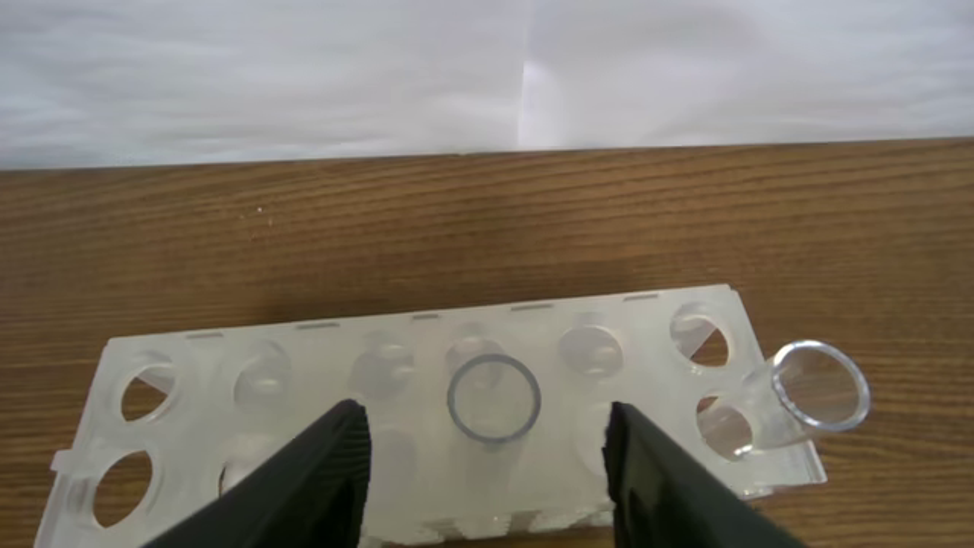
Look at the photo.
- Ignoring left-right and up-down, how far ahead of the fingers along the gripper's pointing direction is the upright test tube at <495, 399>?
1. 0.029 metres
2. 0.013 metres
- 1
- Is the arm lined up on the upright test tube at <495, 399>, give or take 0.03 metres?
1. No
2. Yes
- 2
